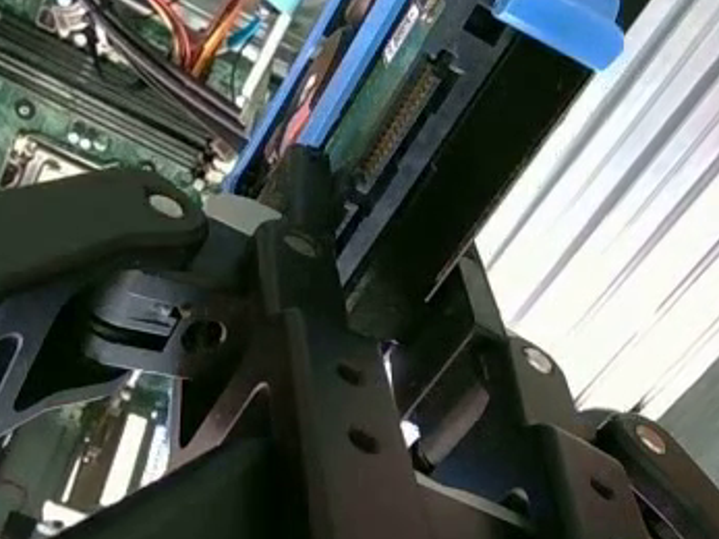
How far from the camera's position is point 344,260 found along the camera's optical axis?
135 millimetres

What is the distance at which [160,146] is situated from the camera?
18.03 inches

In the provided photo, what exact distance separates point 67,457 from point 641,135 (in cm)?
38.8

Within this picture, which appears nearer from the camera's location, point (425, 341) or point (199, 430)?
point (199, 430)

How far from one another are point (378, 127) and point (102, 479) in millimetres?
410

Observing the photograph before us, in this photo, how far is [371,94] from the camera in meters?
0.143

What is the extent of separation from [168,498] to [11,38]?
414 millimetres

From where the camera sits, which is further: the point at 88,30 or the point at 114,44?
the point at 88,30

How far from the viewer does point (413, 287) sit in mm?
137

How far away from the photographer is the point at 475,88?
0.123m

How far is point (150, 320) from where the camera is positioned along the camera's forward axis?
11.0 centimetres

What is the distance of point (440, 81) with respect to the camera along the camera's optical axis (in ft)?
0.414

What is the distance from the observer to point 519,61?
0.121 m

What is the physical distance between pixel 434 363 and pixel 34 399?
0.204 feet

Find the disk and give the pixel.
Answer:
(392, 61)

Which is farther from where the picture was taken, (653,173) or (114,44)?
(653,173)

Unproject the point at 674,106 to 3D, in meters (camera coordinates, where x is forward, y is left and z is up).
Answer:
(0.477, -0.178, 0.092)

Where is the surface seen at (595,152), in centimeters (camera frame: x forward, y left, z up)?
(49.0, -13.7, 6.8)
